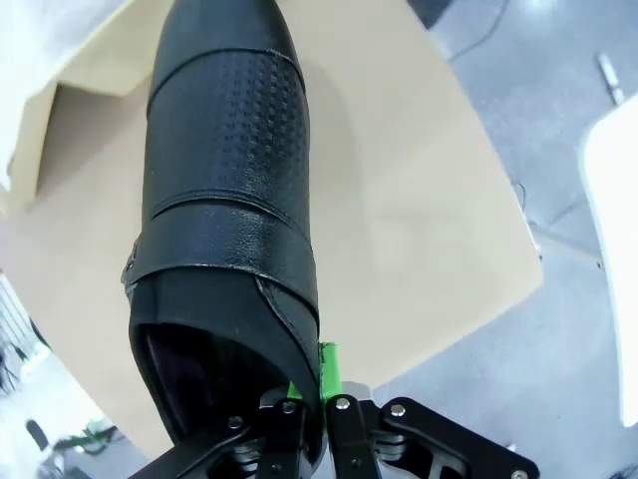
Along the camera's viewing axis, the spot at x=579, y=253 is 105.5 cm out.
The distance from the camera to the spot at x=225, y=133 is 11.1 cm.
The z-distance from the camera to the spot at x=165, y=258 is 9.7 cm.
